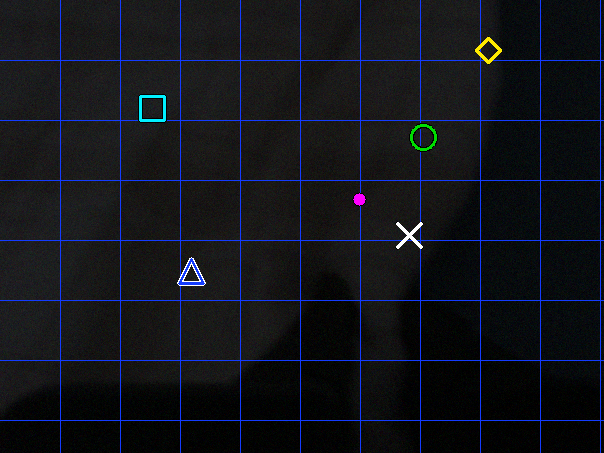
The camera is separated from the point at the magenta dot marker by 110 mm.
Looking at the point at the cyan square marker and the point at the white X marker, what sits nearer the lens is the point at the white X marker.
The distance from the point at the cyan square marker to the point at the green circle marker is 94 mm.
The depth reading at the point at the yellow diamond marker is 119 mm.
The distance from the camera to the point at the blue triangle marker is 125 mm.
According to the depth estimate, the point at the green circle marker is 109 mm from the camera.
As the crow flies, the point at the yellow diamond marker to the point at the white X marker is 67 mm.
